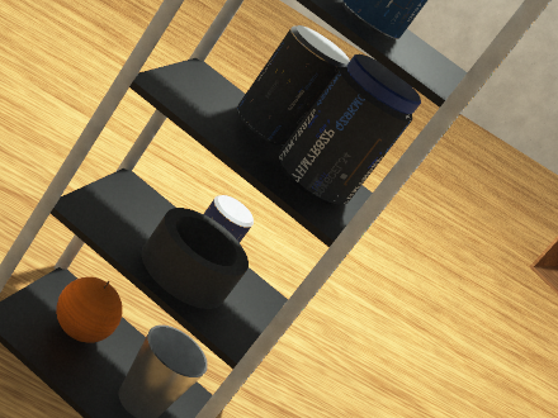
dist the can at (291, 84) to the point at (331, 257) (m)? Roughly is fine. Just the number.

0.19

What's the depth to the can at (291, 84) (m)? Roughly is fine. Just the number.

0.97

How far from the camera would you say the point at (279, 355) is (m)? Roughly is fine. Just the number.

1.37

